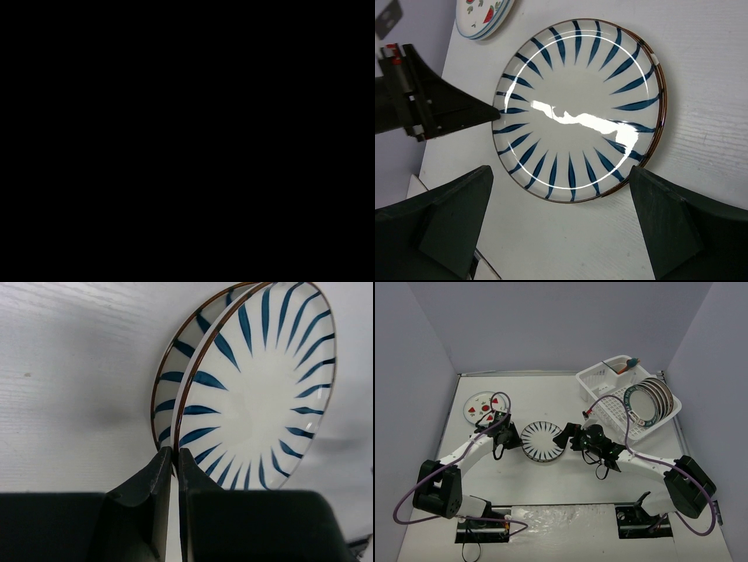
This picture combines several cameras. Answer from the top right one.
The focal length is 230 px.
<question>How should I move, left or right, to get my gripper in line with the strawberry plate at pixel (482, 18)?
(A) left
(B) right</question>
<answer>A</answer>
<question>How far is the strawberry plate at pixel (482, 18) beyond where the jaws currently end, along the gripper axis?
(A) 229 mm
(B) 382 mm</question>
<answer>B</answer>
